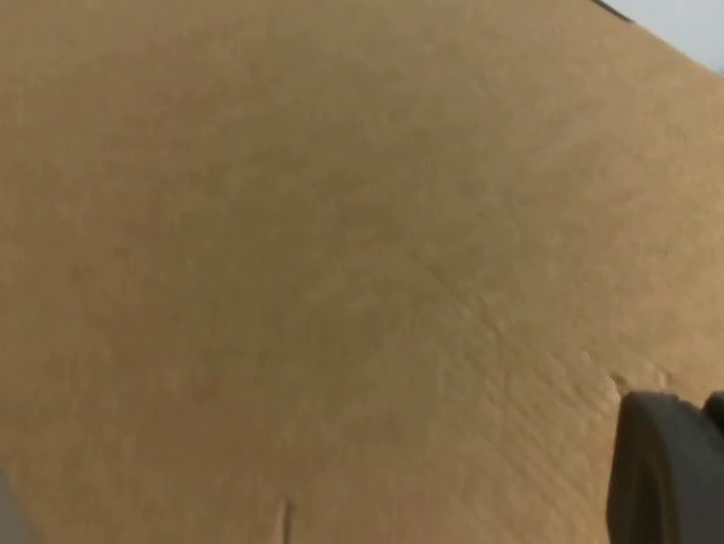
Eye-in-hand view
Q1. Is point [714, 522] more remote from the camera than point [428, 101]? Reply YES or NO.
A1. NO.

Q2. Work out how far point [62, 142] is from the camera's viewpoint. Use mm. No need to be exact. Leave out the unit.
A2. 267

Q3. Need the farther of point [35, 317] and point [74, 66] from the camera.
A3. point [74, 66]

Q4. what is distance of point [108, 301] to the camera
Use mm. No need to be exact. Leave out the unit.
A4. 232

Q5. What's the range from the camera to point [83, 230]? Use mm. No need to be exact. Leave out the unit.
A5. 246

